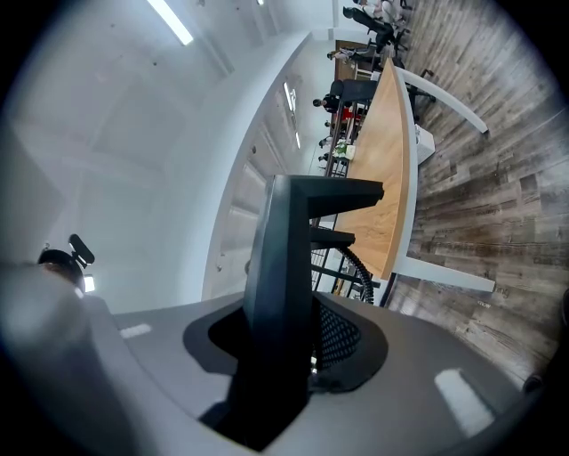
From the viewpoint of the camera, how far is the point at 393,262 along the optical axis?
0.289 meters

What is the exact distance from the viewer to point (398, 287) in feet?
3.311

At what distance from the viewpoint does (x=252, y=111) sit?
1.579m

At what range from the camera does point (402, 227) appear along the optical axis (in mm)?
290

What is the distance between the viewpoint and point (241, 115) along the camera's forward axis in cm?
158.0

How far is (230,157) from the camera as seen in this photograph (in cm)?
146.1
